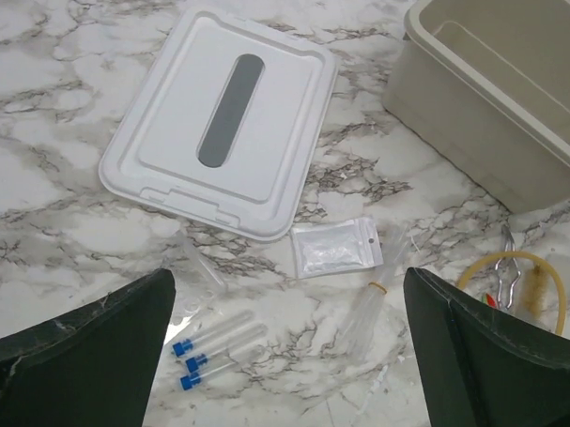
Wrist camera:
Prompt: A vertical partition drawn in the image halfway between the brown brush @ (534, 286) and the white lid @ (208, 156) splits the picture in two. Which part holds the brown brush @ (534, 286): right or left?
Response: Right.

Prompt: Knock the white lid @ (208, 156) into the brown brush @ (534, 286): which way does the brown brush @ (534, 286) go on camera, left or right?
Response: Right.

